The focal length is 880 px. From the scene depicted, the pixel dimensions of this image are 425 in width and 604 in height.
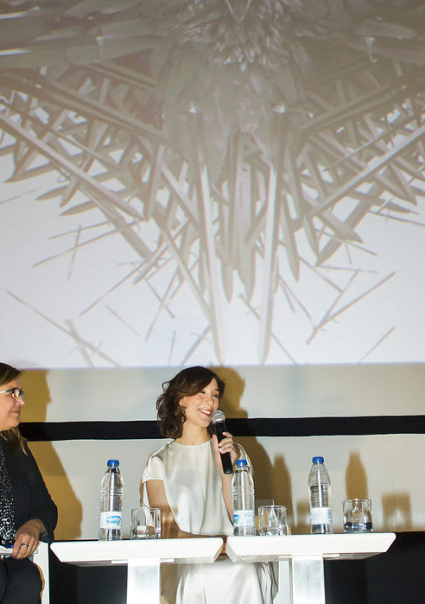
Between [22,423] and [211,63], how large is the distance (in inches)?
55.2

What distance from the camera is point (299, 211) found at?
3006 mm

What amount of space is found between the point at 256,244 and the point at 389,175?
20.8 inches

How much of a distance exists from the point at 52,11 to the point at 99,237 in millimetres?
855

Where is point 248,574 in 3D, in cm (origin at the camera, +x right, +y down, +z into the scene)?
(9, 70, 227)

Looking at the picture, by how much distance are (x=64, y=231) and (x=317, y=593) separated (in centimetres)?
163

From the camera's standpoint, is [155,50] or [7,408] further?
[155,50]

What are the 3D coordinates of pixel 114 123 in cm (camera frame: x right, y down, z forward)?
(-34, -62, 304)

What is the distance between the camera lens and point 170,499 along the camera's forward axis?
2.54 m

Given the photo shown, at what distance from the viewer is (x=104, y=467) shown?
2919 millimetres

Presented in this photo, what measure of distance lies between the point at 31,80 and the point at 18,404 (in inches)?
47.7

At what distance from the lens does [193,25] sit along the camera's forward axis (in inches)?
123

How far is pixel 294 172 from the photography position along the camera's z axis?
3.02 m

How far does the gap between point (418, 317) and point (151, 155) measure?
1068 millimetres

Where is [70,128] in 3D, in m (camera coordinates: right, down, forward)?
(-0.49, -0.60, 3.04)

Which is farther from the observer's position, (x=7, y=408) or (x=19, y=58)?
(x=19, y=58)

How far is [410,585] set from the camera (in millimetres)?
2921

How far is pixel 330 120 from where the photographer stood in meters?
3.05

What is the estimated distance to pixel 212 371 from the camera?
283 centimetres

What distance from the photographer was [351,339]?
292cm
